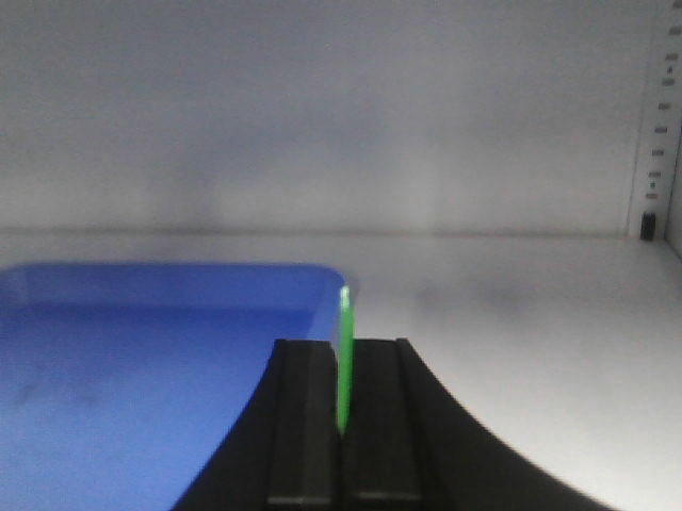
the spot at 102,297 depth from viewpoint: 46.9 cm
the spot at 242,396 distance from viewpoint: 34.0 cm
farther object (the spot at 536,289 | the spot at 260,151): the spot at 260,151
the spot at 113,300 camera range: 46.7 cm
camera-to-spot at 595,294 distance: 42.3 cm
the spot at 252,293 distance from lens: 43.8 cm
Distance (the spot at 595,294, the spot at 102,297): 41.5 cm
